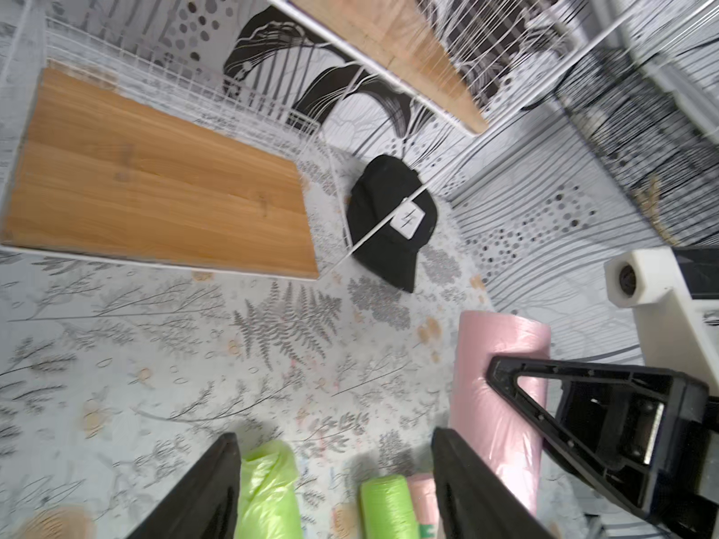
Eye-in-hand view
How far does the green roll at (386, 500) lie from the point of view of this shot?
around 296 millimeters
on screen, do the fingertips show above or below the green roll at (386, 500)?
above
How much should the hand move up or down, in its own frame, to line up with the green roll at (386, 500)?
233 millimeters down
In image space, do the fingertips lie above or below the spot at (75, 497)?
above
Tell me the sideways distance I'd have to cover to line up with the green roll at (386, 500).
52 millimeters right
